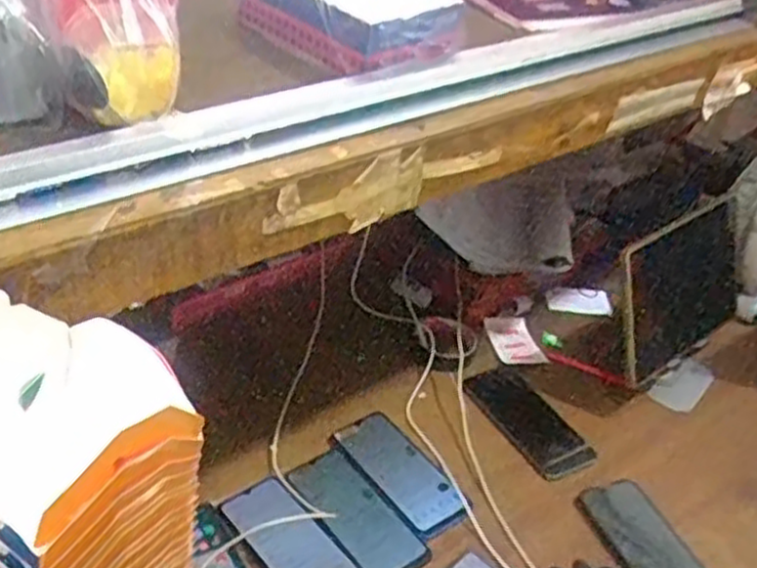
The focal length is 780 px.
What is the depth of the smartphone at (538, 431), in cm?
91.7
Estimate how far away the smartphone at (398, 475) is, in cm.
84.7
